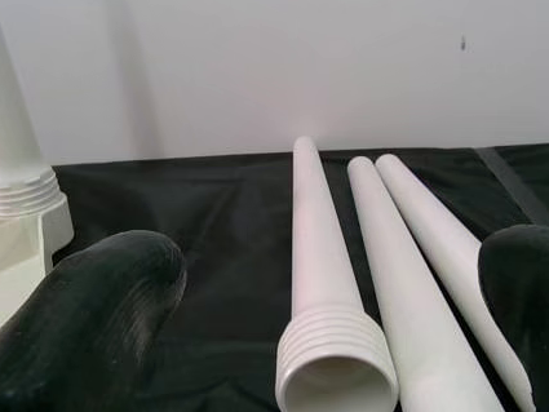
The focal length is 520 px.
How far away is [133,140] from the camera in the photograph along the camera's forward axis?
601mm

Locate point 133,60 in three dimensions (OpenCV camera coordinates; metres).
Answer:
(-0.153, -0.160, 0.572)

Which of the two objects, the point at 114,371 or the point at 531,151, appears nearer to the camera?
the point at 114,371

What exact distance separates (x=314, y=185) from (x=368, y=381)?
0.223m

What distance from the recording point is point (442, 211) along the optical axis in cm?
38.2

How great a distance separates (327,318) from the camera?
23.9cm

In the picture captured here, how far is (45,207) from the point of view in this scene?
1.225 ft

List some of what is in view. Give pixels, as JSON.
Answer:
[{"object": "white wall", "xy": [392, 14]}]

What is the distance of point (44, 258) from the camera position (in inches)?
14.23

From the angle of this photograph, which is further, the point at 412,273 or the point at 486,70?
the point at 486,70

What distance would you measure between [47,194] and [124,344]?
1.090 ft

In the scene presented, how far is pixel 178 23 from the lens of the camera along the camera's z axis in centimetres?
55.3

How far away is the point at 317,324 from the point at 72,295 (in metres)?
0.177

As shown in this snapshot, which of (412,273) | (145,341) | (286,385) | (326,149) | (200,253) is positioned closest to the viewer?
(145,341)

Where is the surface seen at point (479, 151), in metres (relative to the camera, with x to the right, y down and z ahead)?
(0.225, -0.060, 0.565)

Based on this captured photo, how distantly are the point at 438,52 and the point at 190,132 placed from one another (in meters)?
0.278

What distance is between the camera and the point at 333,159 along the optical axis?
564 millimetres

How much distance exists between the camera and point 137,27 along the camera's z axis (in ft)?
1.835
